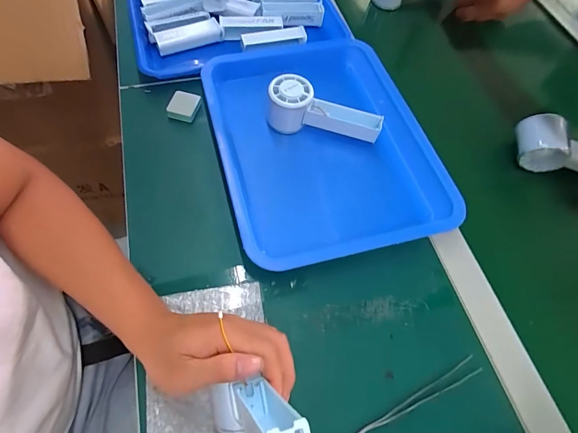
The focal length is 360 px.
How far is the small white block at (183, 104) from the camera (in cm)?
50.0
